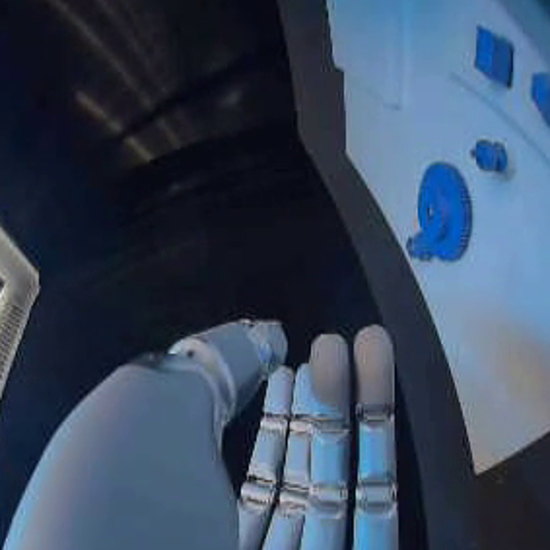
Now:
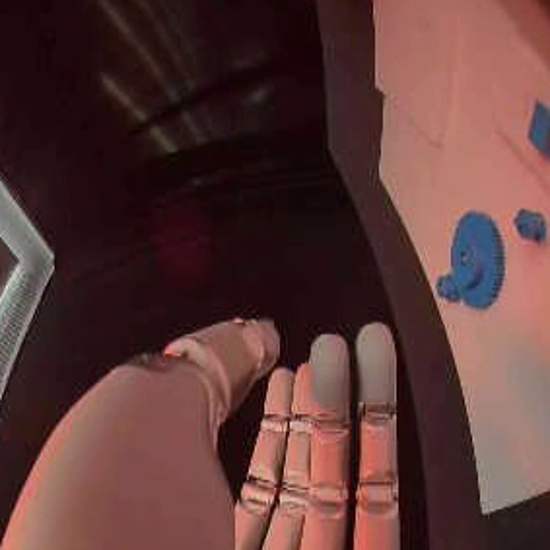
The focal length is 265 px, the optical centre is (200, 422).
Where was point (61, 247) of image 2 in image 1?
[45, 266]
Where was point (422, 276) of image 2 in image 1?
[394, 244]
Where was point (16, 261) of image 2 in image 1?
[1, 283]
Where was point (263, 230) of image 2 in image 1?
[243, 227]
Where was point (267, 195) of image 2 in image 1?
[245, 193]
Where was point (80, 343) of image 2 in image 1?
[69, 357]
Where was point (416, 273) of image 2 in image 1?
[389, 242]
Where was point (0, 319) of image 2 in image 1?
out of view
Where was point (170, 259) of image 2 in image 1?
[152, 266]
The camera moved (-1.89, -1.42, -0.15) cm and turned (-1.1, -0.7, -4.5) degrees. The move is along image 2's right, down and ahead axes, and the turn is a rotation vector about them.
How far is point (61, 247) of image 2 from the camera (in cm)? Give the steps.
Same point in image 1: (45, 266)
Lens distortion: too large to triangulate
Estimated depth ≈ 161.0 cm
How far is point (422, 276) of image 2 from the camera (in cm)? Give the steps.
Same point in image 1: (394, 244)
Lens distortion: too large to triangulate
Estimated depth ≈ 22.1 cm
